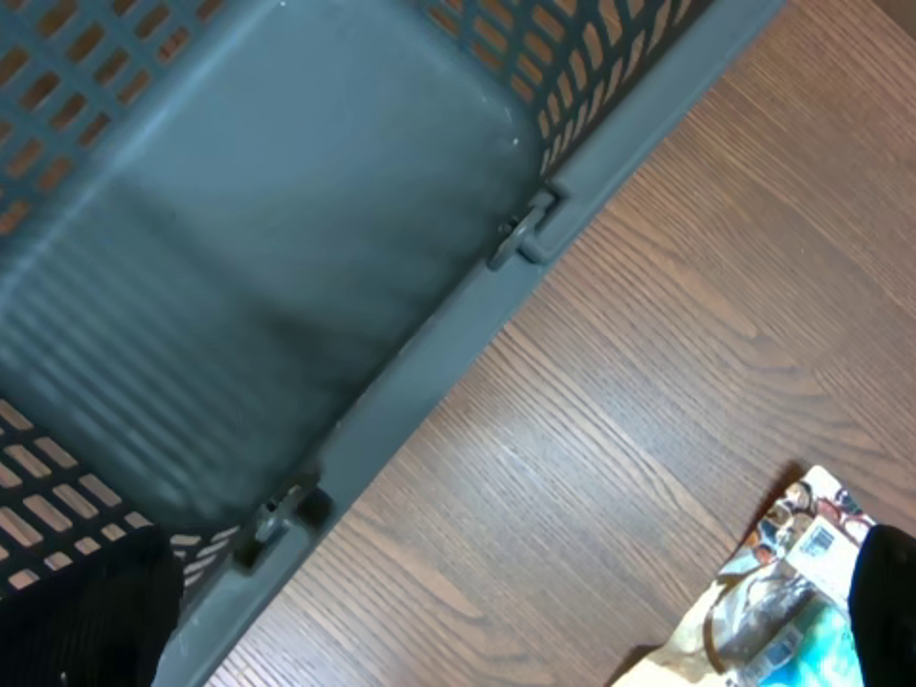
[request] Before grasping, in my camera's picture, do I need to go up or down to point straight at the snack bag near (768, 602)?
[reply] Down
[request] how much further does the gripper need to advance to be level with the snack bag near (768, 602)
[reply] Roughly 24.3 cm
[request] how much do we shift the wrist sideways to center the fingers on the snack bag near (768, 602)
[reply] Right 20.2 cm
